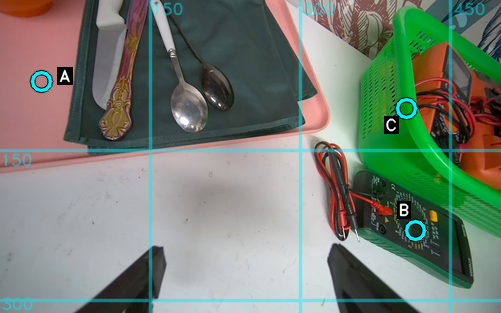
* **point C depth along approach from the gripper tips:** 11.1cm
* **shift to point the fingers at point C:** 15.7cm right, 4.6cm up
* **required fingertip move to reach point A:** 19.4cm left, 7.0cm up, 11.4cm forward
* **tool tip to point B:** 23.8cm
